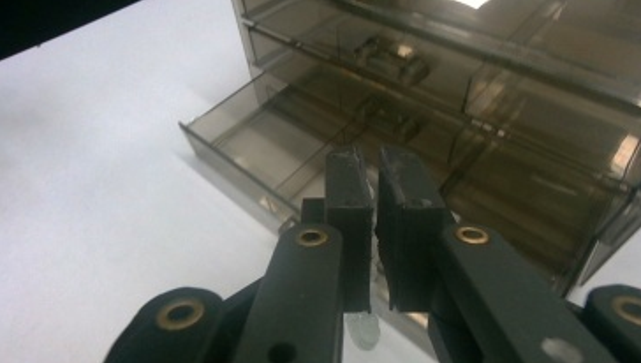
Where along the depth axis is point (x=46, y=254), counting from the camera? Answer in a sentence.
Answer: From where the picture was taken, point (x=46, y=254) is about 22.5 cm away.
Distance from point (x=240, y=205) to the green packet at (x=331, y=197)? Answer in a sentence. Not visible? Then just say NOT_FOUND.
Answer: NOT_FOUND
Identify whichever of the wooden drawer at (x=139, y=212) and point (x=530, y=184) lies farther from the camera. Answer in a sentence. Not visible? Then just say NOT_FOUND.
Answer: NOT_FOUND
